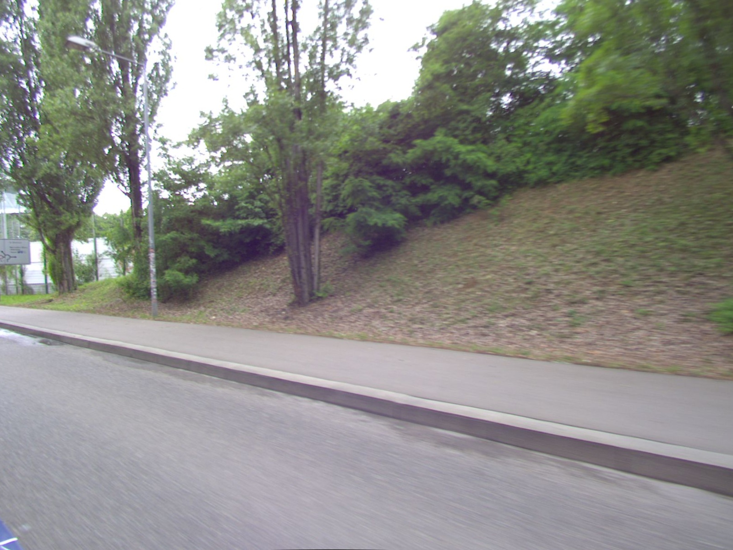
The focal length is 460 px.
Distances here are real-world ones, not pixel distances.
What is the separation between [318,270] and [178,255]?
34.2ft

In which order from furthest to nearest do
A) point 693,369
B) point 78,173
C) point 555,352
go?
point 78,173
point 555,352
point 693,369

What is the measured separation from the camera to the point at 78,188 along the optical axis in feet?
76.5

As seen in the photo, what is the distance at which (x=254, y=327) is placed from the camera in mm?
11670

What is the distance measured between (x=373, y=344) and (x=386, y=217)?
6046mm

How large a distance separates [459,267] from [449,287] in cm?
91

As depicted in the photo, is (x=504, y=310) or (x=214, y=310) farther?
(x=214, y=310)

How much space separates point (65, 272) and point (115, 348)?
20142 mm

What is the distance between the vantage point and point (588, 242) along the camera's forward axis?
432 inches

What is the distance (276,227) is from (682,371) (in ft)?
48.3

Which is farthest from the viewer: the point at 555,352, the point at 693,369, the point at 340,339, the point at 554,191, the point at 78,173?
the point at 78,173

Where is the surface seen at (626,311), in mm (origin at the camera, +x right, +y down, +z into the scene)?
(4646, 638, 8578)

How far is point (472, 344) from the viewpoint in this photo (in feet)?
28.4

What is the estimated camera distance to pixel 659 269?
9296mm

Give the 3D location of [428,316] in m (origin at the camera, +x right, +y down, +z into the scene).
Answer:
(1.37, 0.91, 10.44)

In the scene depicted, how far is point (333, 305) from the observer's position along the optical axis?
12.6 meters

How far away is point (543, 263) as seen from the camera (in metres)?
10.8

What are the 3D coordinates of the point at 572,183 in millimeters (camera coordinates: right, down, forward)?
(5890, -2549, 13593)

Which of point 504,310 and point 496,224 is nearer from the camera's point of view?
point 504,310

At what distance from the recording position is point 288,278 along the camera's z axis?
51.2 feet

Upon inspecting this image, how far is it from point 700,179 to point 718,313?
5240mm

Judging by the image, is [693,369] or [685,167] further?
[685,167]

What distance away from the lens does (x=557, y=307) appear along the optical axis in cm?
940
